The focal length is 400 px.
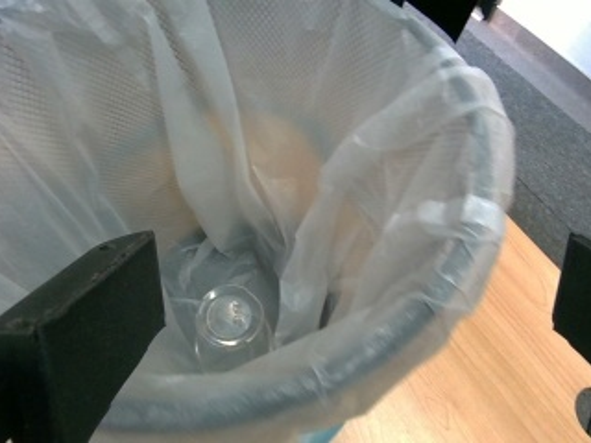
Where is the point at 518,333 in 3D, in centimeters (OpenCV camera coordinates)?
(22.7, 11.4, 39.3)

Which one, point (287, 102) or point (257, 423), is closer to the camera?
point (257, 423)

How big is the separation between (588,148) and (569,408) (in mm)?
1313

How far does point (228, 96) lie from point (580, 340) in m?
0.24

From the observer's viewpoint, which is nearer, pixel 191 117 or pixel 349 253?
pixel 191 117

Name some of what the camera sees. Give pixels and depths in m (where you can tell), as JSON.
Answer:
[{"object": "clear plastic cup", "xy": [229, 323]}, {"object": "bag", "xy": [233, 137], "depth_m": 0.294}]

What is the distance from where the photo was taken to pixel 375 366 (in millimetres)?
120

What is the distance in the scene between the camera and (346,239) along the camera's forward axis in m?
0.32

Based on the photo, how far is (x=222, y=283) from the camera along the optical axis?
0.39 m

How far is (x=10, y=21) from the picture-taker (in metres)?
0.19

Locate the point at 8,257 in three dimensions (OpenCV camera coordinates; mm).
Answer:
(-130, 16, 189)

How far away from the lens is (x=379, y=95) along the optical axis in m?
0.23

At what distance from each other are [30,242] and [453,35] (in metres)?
1.42

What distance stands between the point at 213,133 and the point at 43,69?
115mm

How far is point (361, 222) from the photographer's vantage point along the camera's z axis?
294mm

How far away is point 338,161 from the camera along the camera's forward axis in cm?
24.4

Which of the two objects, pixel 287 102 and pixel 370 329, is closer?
pixel 370 329

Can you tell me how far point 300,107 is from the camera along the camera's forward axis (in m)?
0.28
